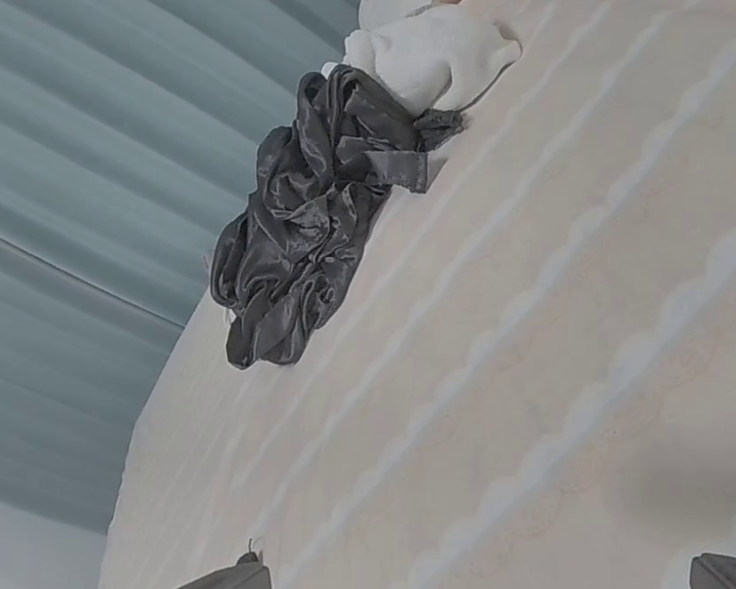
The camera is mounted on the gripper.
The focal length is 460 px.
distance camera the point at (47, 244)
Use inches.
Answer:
Approximately 63.5 in.
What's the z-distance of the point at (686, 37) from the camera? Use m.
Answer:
Approximately 0.206 m.
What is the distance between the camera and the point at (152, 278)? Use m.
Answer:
Approximately 1.756 m.
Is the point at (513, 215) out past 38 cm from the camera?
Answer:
No.
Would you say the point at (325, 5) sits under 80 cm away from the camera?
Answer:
No.
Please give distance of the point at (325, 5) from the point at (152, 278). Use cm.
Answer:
Approximately 113.9 cm.
